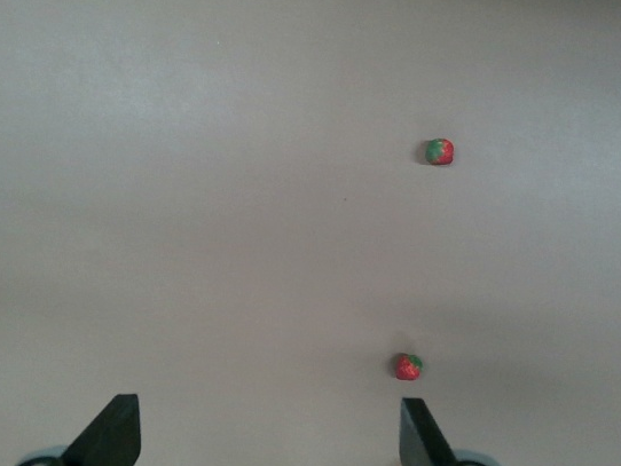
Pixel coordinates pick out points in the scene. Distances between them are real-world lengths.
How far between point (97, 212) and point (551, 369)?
0.631 metres

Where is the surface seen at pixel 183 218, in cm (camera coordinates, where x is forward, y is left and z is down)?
(56.2, 16.1, -1.9)

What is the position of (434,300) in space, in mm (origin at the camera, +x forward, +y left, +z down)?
(579, -162, 88)

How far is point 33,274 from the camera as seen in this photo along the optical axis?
573 mm

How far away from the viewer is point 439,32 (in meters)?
0.532

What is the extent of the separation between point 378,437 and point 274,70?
50.5cm

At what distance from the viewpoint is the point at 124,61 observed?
53.4 centimetres

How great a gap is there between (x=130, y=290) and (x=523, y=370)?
1.752 feet

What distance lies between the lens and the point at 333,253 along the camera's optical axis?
1.870 ft

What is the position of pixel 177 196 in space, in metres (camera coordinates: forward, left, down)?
(0.558, 0.169, -0.046)

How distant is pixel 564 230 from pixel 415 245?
0.189 m

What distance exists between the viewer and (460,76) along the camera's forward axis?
540 mm

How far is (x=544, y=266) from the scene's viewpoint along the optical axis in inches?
22.47

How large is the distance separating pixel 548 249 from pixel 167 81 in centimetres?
51.9

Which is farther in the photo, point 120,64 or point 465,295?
point 465,295

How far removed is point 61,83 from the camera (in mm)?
538

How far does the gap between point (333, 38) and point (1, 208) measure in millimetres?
471

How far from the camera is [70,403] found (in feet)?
1.960

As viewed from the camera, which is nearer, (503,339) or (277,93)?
(277,93)

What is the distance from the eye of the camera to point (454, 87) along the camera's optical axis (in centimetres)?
54.2

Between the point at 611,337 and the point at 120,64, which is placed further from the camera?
the point at 611,337
